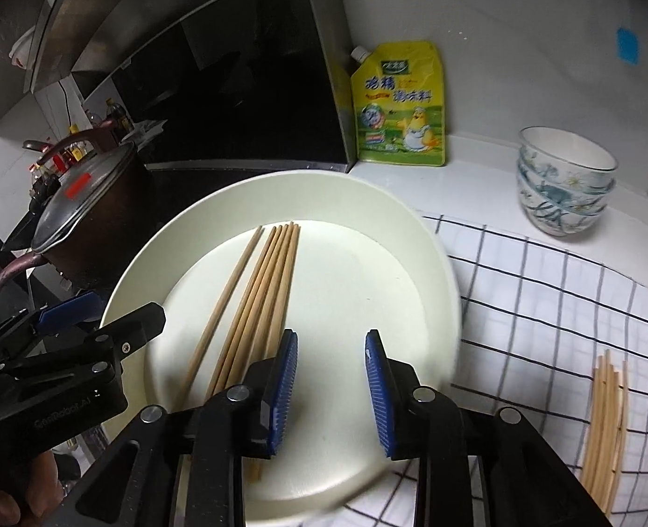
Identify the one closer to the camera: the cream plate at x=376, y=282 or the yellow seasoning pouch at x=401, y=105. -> The cream plate
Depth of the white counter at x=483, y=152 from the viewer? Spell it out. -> Thirty-three centimetres
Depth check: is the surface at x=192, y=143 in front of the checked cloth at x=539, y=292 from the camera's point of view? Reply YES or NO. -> NO
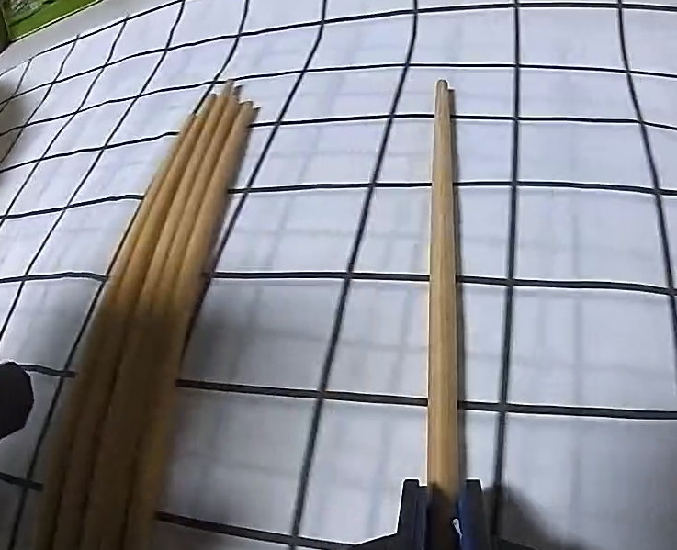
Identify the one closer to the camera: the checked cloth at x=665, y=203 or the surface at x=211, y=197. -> The checked cloth at x=665, y=203
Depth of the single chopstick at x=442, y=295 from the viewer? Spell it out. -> Fifteen centimetres
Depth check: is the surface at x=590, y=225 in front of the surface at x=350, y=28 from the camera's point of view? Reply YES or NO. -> YES
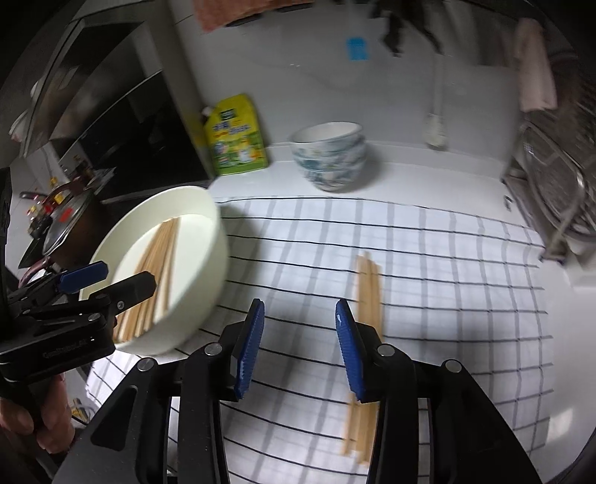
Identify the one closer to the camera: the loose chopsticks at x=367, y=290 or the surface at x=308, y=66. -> The loose chopsticks at x=367, y=290
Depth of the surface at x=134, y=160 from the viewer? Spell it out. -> Forty-seven centimetres
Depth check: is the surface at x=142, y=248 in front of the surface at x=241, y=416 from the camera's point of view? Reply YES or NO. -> NO
